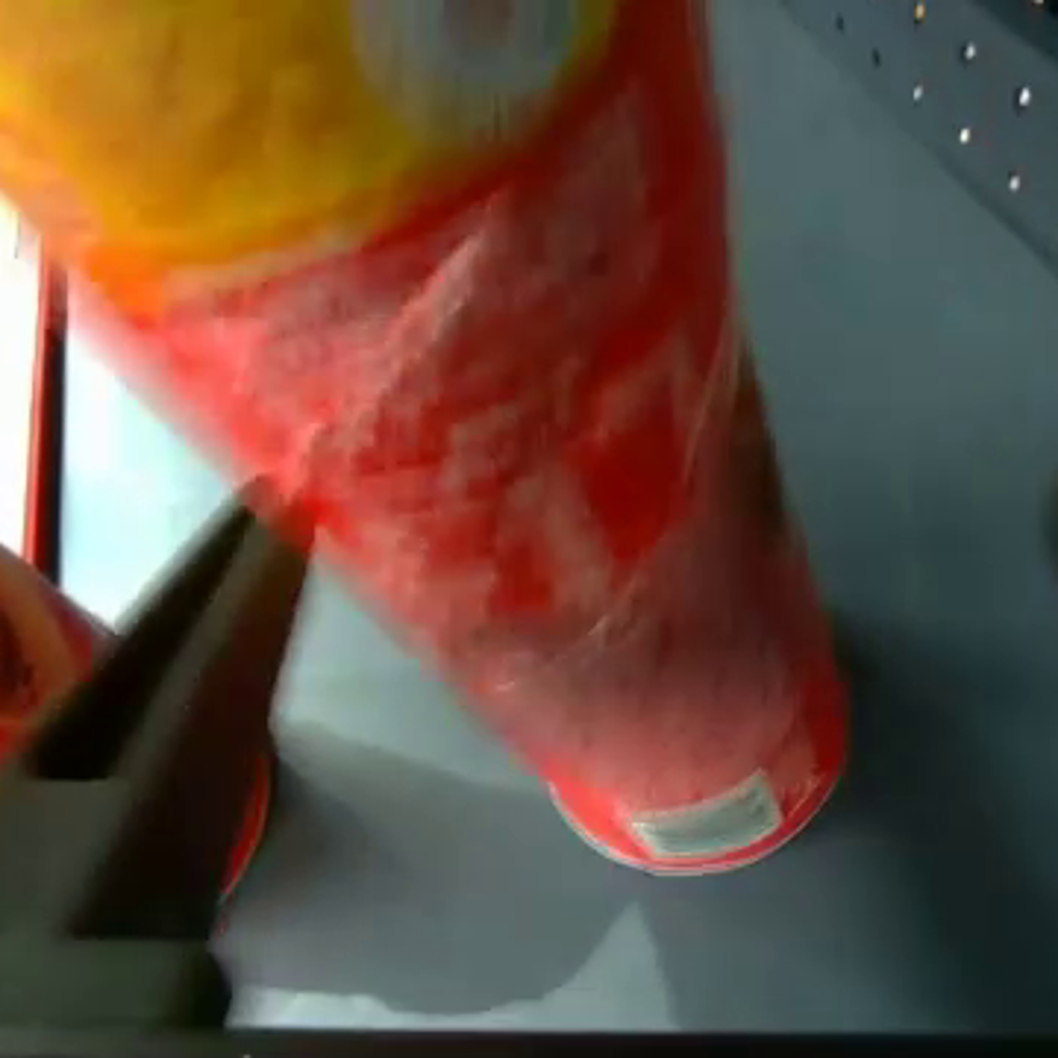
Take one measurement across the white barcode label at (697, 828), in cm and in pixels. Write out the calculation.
Real size: about 2.4 cm
Opposite edges: (646, 846), (774, 802)
Apparent size = sqrt((774 - 646)^2 + (846 - 802)^2) = 135 px
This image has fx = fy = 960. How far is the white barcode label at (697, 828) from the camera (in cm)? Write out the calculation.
Distance from the camera = focal length * real size / apparent size = 960 * 2.4 / 135 = 17.1 cm
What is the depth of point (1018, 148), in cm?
24.2
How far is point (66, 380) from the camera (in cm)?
32.6
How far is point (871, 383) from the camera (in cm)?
24.1
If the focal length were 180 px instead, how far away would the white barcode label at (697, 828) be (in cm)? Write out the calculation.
Distance from the camera = focal length * real size / apparent size = 180 * 2.4 / 135 = 3.2 cm
